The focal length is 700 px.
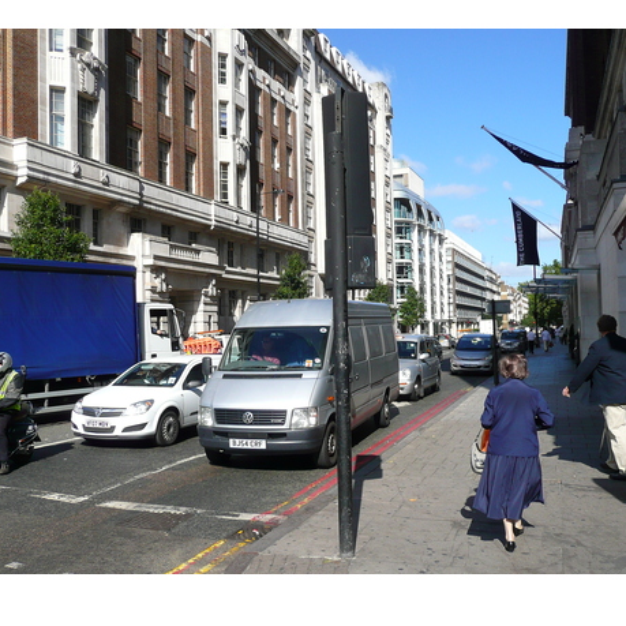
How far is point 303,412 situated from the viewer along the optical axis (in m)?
9.07

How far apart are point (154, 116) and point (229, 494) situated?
30.7 meters

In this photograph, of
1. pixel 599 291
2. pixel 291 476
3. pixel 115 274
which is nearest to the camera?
pixel 291 476

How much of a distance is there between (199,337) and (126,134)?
12.9 metres

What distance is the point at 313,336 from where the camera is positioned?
1035 centimetres

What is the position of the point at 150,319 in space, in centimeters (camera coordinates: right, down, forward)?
(-458, 19, 1957)

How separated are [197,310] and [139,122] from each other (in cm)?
1024

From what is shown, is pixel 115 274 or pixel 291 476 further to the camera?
pixel 115 274

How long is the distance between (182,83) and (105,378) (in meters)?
25.8

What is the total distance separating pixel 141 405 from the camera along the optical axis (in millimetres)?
11476

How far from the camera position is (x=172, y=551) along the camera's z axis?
237 inches

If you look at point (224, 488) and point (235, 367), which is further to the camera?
point (235, 367)

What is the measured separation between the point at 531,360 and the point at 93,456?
98.9ft

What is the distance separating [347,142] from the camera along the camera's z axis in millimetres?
5579

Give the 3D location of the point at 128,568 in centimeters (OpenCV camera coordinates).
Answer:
(-147, 204, 558)

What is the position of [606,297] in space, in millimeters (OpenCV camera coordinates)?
(6905, -355, 16477)

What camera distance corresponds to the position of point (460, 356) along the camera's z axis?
28253 millimetres

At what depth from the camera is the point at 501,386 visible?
580 centimetres

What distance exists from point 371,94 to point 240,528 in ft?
253

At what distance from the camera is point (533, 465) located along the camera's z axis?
5.63 metres

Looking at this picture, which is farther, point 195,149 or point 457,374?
point 195,149

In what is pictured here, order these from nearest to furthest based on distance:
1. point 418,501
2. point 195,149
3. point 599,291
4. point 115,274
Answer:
point 418,501, point 115,274, point 599,291, point 195,149

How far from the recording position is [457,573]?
509 cm
